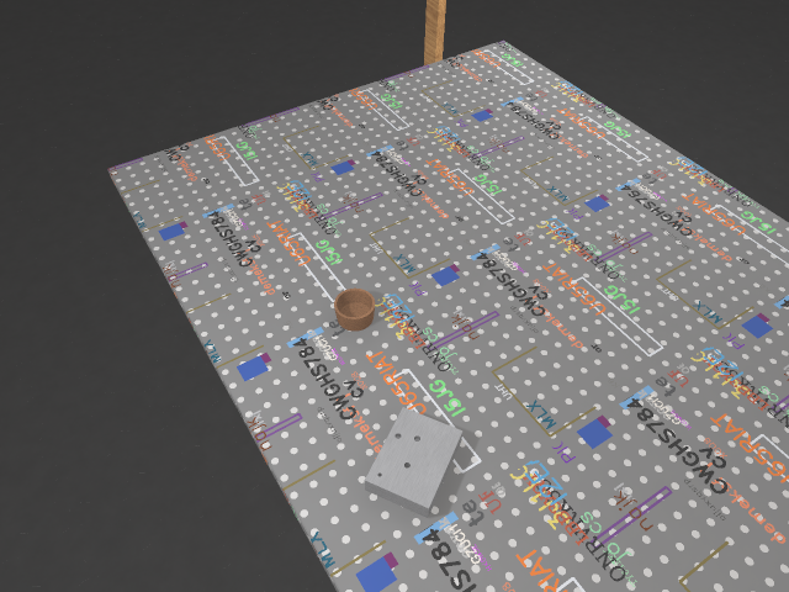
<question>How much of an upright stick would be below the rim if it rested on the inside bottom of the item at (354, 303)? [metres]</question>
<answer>0.030</answer>
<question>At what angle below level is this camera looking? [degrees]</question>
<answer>48</answer>
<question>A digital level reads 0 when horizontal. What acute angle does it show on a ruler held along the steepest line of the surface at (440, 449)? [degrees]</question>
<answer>0</answer>
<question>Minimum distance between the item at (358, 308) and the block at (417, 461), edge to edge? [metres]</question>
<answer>0.183</answer>
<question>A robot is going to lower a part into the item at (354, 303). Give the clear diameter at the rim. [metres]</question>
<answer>0.062</answer>
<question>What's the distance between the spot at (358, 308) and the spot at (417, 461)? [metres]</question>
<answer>0.322</answer>
